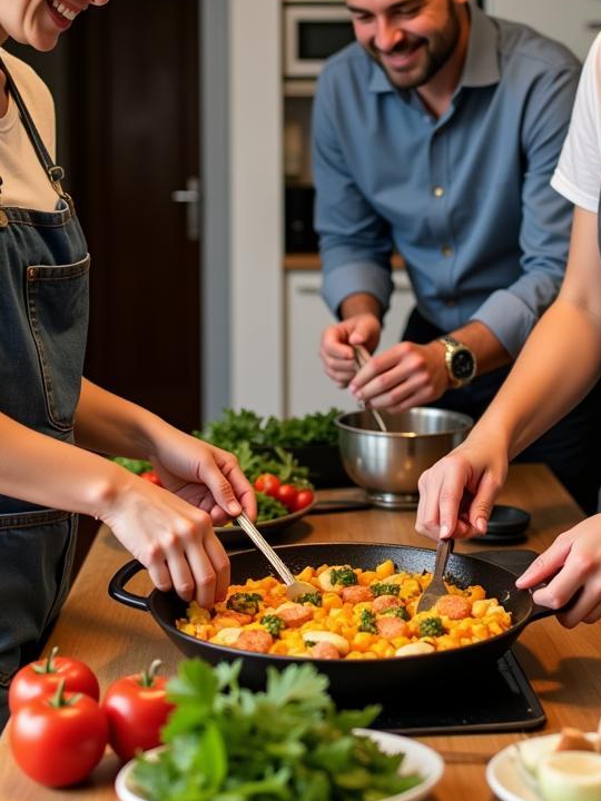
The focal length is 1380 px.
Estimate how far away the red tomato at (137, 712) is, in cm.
110.4
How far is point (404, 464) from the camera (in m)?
1.908
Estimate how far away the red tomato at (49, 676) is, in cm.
114.5
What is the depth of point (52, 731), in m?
1.077
